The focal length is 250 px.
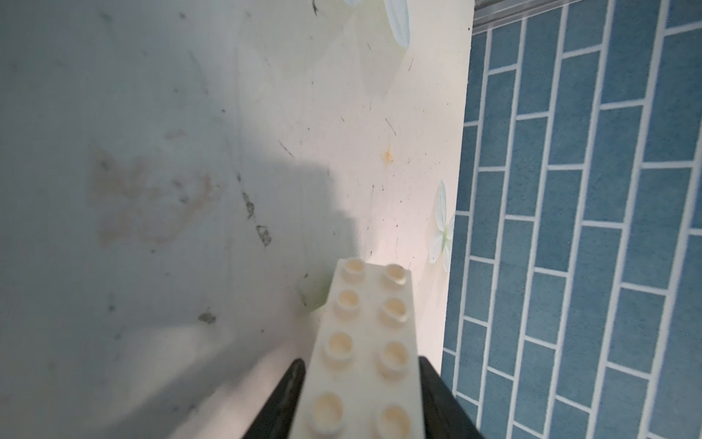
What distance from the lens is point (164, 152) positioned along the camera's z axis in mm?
73

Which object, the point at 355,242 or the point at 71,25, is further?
the point at 355,242

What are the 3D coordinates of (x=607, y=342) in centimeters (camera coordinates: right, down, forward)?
(33.3, 14.1, 32.4)

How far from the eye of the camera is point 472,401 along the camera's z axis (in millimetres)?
423

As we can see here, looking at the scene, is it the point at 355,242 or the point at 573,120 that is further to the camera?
the point at 573,120

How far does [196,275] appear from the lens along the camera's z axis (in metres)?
0.083

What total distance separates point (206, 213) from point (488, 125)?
41.6 cm

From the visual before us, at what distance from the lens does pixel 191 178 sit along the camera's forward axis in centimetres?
7.9

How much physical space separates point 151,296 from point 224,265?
22 mm

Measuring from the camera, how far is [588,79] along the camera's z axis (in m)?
0.314

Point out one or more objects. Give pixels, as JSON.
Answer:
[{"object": "white brick", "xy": [363, 322]}]

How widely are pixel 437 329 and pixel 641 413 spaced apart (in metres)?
0.275

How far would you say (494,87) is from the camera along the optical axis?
372mm

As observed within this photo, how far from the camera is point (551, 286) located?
0.351 meters

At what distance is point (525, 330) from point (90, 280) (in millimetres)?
469

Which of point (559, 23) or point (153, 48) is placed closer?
point (153, 48)

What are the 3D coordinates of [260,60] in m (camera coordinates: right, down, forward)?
(-0.036, -0.059, 0.094)

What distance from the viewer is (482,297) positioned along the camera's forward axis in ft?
1.316
